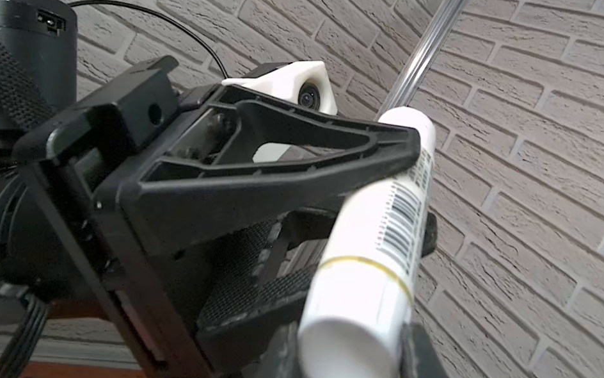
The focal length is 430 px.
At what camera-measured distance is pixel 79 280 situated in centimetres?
15.0

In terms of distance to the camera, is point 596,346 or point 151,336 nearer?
point 151,336

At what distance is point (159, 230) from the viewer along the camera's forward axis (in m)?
0.128

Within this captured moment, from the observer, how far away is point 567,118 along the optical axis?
2.164ft

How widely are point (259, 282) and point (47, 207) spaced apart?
0.215 ft

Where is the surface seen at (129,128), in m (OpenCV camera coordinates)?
(-0.051, -0.018, 0.134)

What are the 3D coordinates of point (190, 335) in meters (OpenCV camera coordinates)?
(-0.033, 0.040, 0.147)

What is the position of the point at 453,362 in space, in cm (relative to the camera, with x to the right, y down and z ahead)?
(24.7, 25.4, 72.7)

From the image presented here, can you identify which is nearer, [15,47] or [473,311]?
[15,47]

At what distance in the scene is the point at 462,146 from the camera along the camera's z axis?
0.809 metres

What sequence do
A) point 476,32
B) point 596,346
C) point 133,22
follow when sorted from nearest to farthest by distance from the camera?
1. point 596,346
2. point 133,22
3. point 476,32

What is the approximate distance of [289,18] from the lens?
30.09 inches

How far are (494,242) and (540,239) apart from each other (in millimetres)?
77

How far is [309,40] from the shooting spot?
31.57 inches

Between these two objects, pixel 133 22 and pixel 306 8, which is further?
pixel 306 8

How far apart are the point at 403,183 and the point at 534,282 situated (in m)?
0.637

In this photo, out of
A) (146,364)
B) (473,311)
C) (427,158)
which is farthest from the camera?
(473,311)

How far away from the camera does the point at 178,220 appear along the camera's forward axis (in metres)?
0.127

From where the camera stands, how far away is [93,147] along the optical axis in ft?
0.447

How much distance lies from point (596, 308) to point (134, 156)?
652 mm

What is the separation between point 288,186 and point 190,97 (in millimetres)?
62

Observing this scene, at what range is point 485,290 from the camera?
28.02 inches

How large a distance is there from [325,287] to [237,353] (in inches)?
2.47
